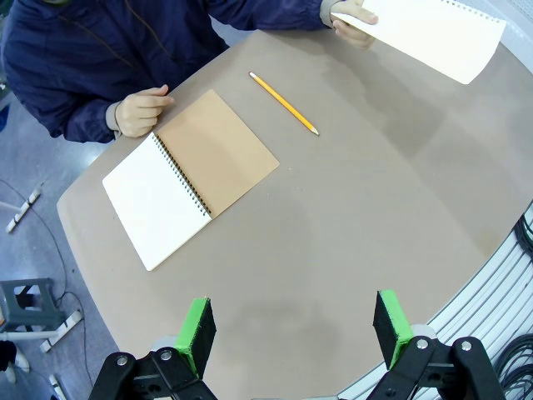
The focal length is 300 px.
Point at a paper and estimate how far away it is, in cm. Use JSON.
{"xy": [225, 160], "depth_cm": 48.6}
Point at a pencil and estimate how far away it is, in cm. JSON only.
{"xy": [258, 79], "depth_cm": 50.5}
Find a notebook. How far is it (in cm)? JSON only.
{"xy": [191, 170], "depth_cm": 49.5}
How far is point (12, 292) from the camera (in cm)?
118.3
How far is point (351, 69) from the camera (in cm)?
48.2
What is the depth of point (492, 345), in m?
0.444
